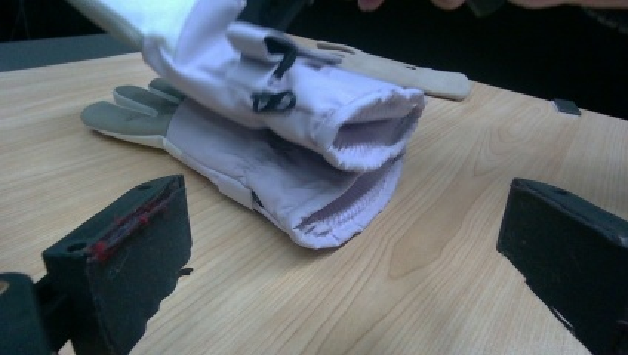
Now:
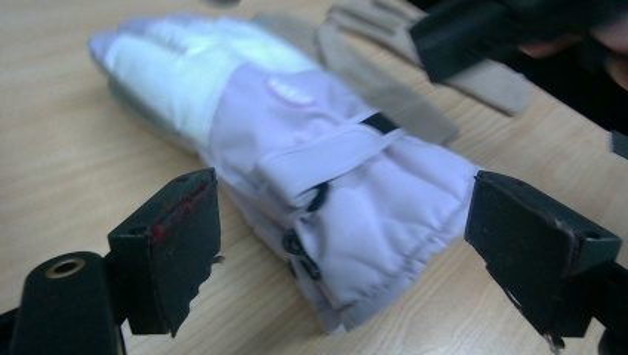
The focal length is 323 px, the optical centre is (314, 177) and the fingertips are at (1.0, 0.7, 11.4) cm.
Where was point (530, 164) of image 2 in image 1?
[486, 128]
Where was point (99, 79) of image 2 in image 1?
[77, 118]
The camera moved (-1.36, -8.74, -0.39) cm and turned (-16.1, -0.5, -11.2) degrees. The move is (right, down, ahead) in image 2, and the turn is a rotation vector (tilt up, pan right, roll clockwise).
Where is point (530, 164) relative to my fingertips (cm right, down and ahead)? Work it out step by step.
Match in image 1: (486, 128)
Lens distortion: small
Corrected for the turn = (486, 128) rotated by (16.1, 0.5, 11.2) degrees = (518, 68)
Parallax in y = 68 − 164 = -96 px
Pixels from centre = 68 − 177 = -109 px
Depth = (focal length × move down − pixels from centre × move ahead) / parallax = (323 × (-8.74) − (-109) × (-0.39)) / (-96) = (-2823.02 − 42.51) / (-96) = -2865.53 / (-96) = 29.8 cm
Right of the camera ≈ 20.2 cm
Down from the camera ≈ -1.2 cm
Offset = (right, down, depth) − fingertips = (20.2, -1.2, 29.8) − (1.0, 0.7, 11.4) = (19.2, -1.9, 18.4) cm
Between the fingers? no
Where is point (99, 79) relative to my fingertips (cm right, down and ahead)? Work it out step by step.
Match in image 1: (77, 118)
Lens distortion: small
Corrected for the turn = (77, 118) rotated by (16.1, 0.5, 11.2) degrees = (80, -35)
Parallax in y = -35 − 79 = -114 px
Pixels from centre = -35 − 177 = -212 px
Depth = (focal length × move down − pixels from centre × move ahead) / parallax = (323 × (-8.74) − (-212) × (-0.39)) / (-114) = (-2823.02 − 82.68) / (-114) = -2905.7 / (-114) = 25.5 cm
Right of the camera ≈ -17.2 cm
Down from the camera ≈ -7.9 cm
Offset = (right, down, depth) − fingertips = (-17.2, -7.9, 25.5) − (1.0, 0.7, 11.4) = (-18.2, -8.6, 14.1) cm
Between the fingers? no
